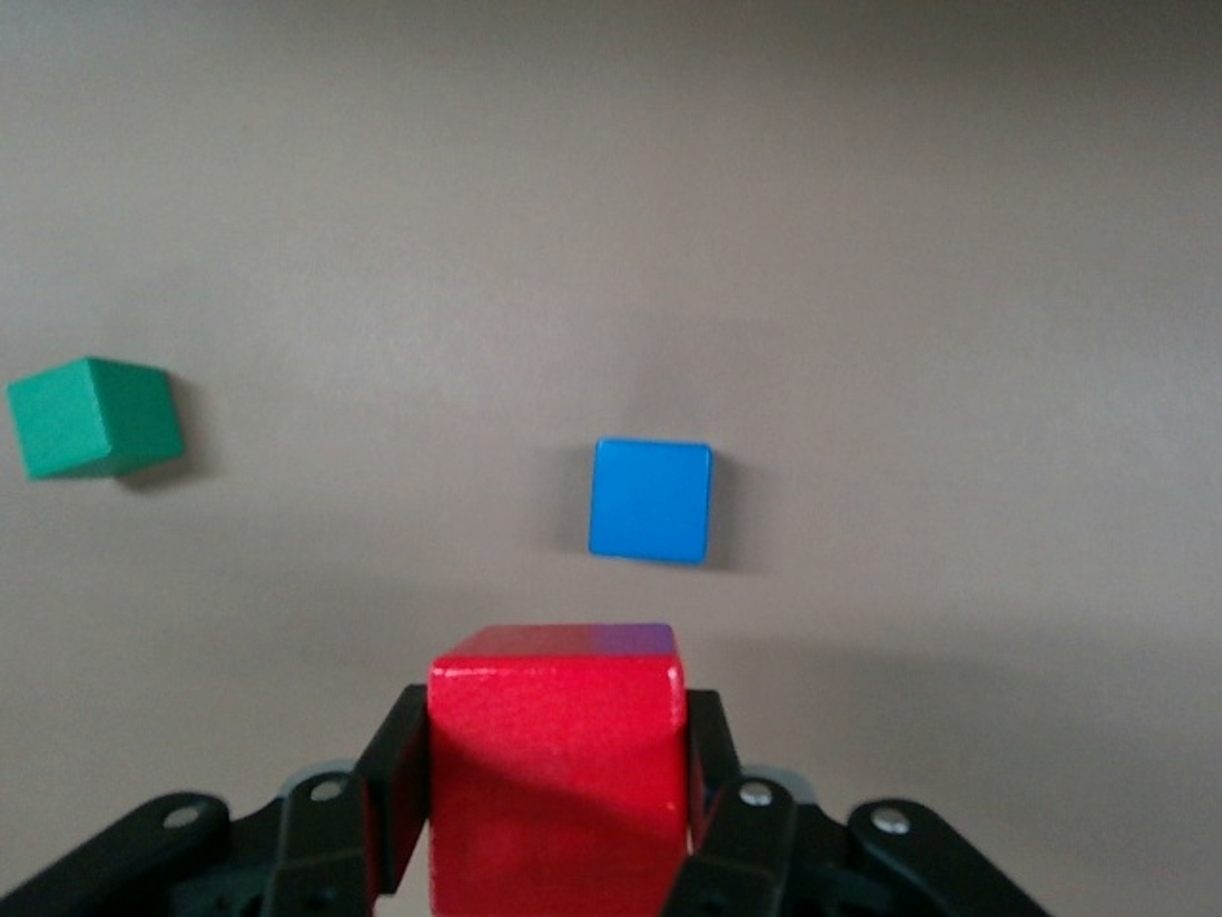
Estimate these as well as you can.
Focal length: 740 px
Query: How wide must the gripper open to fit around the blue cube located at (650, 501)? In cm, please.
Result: 4.9 centimeters
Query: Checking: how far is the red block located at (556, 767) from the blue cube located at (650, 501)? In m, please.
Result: 0.166 meters
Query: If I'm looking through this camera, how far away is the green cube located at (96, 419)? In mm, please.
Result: 353 millimeters
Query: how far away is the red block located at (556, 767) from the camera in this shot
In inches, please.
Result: 5.6 inches
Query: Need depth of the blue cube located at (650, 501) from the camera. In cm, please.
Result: 29.9 centimeters
